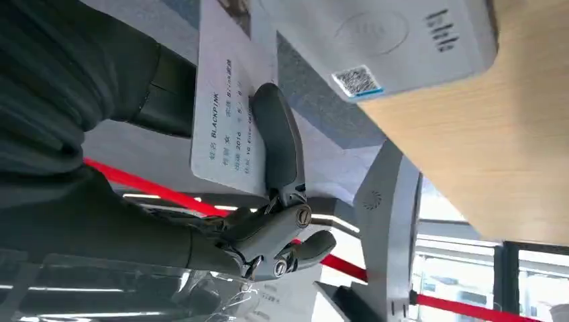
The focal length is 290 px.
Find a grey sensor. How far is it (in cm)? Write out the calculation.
Pixel: (396, 40)
Edges: (298, 50), (496, 50)
Apparent span = 496 - 298 = 198 px
True span ~ 9.3 cm
Distance = focal length * true span / apparent span = 290 * 9.3 / 198 = 13.6 cm
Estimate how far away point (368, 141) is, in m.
1.850
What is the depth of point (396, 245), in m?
1.178
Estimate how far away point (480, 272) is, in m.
3.037
